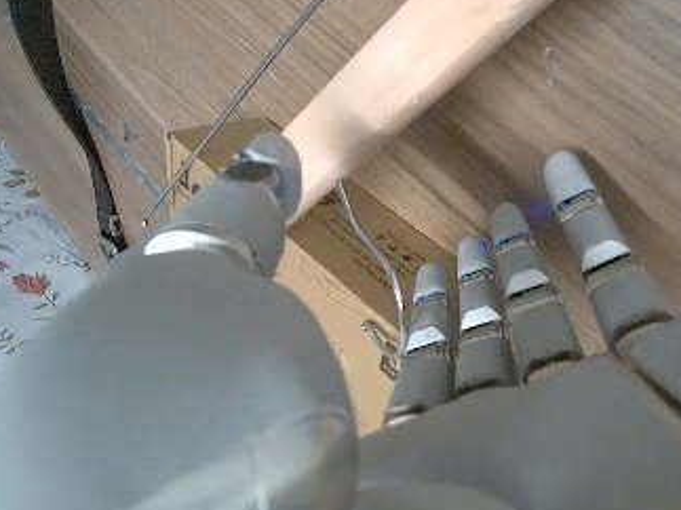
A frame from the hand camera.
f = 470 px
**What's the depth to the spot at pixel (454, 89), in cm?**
It's 20.9 cm away.

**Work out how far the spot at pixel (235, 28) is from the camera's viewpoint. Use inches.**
That's 12.4 in.

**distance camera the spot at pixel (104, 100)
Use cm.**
I'd say 50.5 cm.

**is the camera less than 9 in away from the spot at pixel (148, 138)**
No

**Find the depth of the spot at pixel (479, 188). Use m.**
Estimated at 0.214 m.

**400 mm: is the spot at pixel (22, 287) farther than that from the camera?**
Yes

